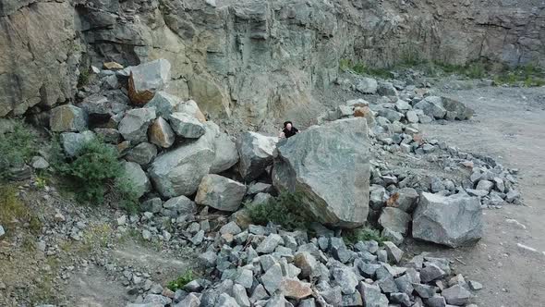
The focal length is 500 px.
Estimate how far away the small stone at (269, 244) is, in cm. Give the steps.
Edge pixels: (259, 253), (278, 234)
Real size ≈ 35.9 cm
Apparent size = √((278 − 259)² + (253 − 234)²) = 27 px
Distance from the camera = focal length × real size / apparent size = 500 × 35.9 / 27 = 664.8 cm
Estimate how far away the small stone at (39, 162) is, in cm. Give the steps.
Edge pixels: (30, 162), (48, 162)
Real size ≈ 25.5 cm
Apparent size = 48 − 30 = 18 px
Distance from the camera = focal length × real size / apparent size = 500 × 25.5 / 18 = 708.3 cm
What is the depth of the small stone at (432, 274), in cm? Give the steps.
Edge pixels: (419, 273), (445, 273)
Real size ≈ 35.7 cm
Apparent size = 445 − 419 = 26 px
Distance from the camera = focal length × real size / apparent size = 500 × 35.7 / 26 = 686.5 cm
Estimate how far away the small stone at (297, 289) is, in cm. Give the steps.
Edge pixels: (281, 286), (312, 292)
Real size ≈ 37.6 cm
Apparent size = √((312 − 281)² + (292 − 286)²) = 32 px
Distance from the camera = focal length × real size / apparent size = 500 × 37.6 / 32 = 587.5 cm
